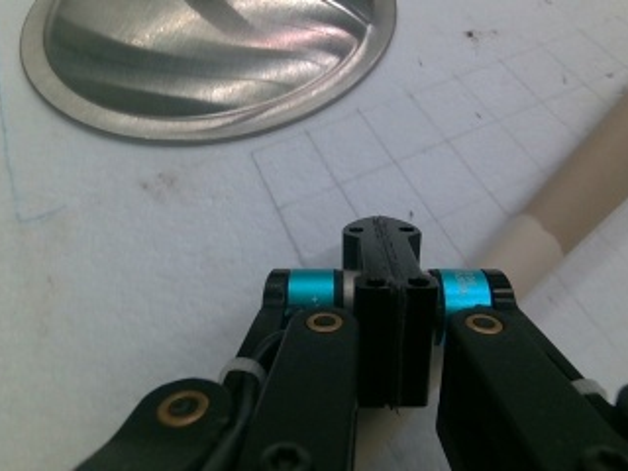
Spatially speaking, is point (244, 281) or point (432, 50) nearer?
point (244, 281)

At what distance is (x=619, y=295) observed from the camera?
10.7cm

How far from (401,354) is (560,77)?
13.2cm

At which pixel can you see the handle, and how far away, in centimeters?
(627,146), 12.0 centimeters

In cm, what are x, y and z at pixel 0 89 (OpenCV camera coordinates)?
(-11.4, -5.3, 16.0)

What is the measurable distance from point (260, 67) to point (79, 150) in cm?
6.6

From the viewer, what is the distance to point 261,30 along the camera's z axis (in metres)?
0.16

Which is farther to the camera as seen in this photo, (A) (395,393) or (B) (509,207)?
(B) (509,207)

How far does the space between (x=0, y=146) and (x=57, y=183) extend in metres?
0.03

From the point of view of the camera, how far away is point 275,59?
0.502 ft

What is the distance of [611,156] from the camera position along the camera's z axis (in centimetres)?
11.9

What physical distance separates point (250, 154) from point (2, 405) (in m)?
0.09

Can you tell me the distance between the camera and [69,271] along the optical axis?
120mm

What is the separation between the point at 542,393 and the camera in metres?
0.05

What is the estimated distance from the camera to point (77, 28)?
162 mm

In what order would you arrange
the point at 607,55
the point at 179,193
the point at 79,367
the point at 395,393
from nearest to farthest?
the point at 395,393 → the point at 79,367 → the point at 179,193 → the point at 607,55

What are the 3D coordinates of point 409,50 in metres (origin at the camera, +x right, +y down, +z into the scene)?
(0.036, -0.071, 0.160)

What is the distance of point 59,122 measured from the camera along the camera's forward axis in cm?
15.0
